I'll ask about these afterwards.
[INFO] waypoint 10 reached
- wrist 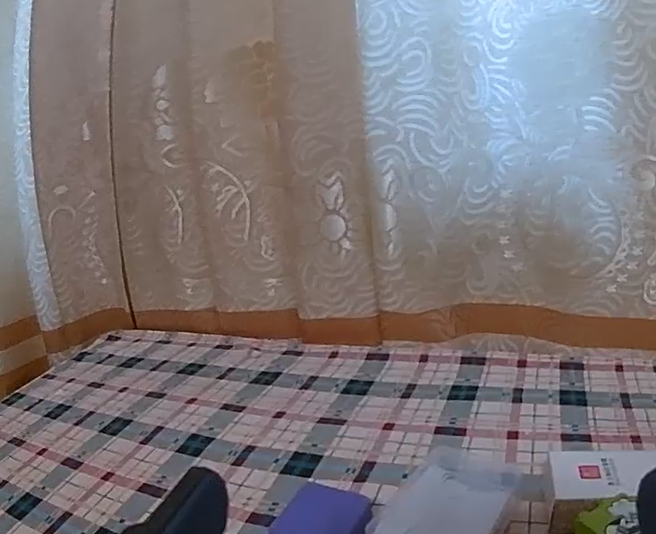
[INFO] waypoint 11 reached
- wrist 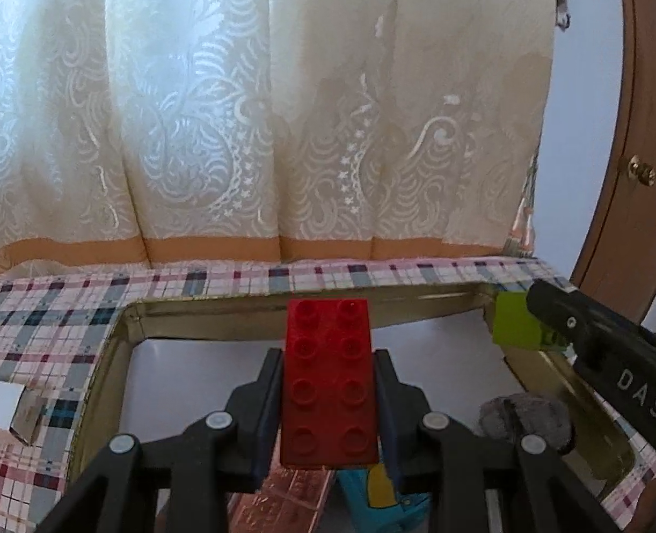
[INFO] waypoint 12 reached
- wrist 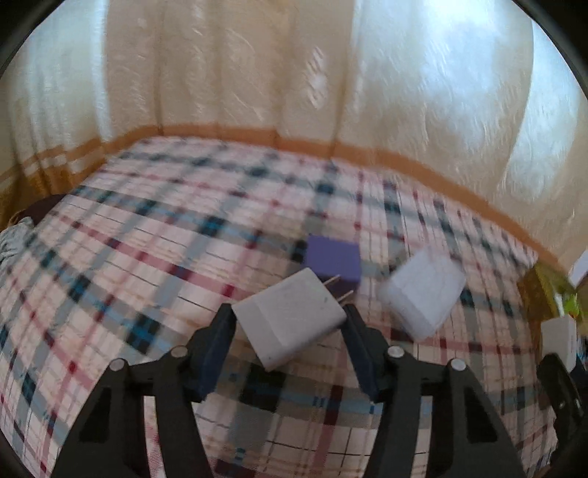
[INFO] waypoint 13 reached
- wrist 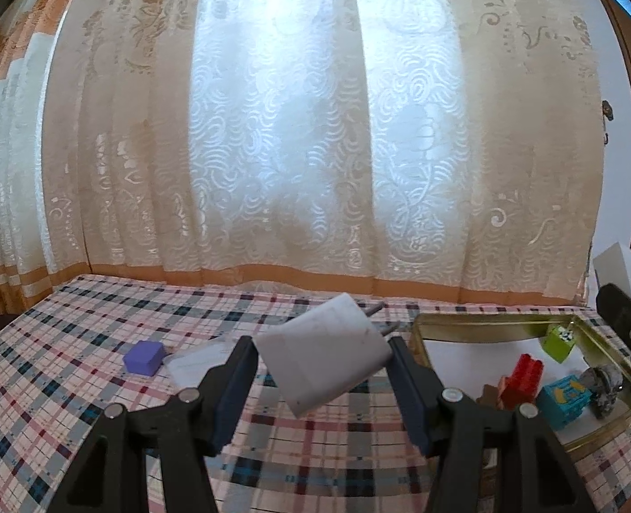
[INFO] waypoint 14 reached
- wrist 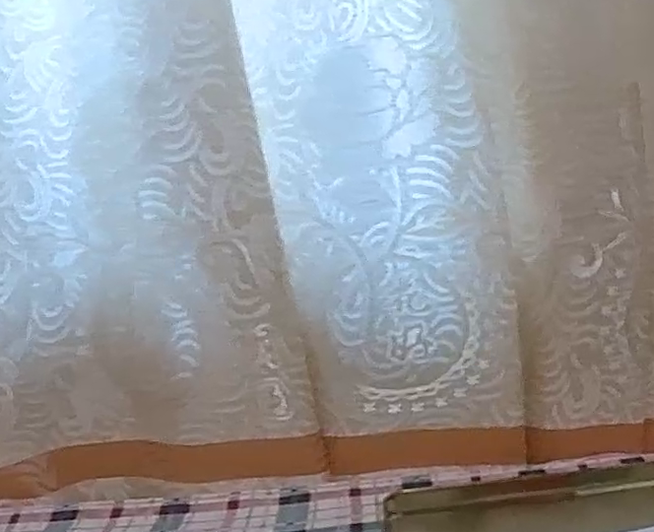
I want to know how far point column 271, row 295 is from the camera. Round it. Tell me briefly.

Point column 271, row 295 sits about 0.39 m away.

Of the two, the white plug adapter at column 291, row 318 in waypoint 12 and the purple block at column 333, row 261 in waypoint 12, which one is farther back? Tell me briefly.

The farther one is the purple block.

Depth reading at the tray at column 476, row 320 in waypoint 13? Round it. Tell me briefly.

Close to 0.28 m.

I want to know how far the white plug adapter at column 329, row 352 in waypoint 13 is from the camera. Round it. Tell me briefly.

0.10 m.

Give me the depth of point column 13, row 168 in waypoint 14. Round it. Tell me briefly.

Roughly 0.41 m from the viewpoint.

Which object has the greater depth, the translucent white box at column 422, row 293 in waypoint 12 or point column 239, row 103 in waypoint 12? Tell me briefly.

Point column 239, row 103 in waypoint 12 sits farther back.

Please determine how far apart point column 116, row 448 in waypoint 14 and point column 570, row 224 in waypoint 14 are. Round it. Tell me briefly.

Roughly 0.37 m.

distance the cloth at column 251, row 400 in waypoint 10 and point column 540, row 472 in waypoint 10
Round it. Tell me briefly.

Somewhere around 0.23 m.

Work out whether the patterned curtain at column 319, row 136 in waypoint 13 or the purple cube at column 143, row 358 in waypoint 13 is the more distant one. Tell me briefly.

The patterned curtain, I'd say.

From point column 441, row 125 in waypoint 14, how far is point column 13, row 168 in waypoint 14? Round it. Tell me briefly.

About 0.30 m apart.

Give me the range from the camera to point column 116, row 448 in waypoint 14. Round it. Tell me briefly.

Maybe 0.42 m.

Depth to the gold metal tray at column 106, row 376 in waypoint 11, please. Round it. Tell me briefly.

Estimated at 0.15 m.

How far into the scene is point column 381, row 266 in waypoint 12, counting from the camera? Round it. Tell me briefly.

Somewhere near 0.18 m.

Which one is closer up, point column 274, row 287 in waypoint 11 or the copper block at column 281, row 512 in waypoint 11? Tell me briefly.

Looks like the copper block at column 281, row 512 in waypoint 11.

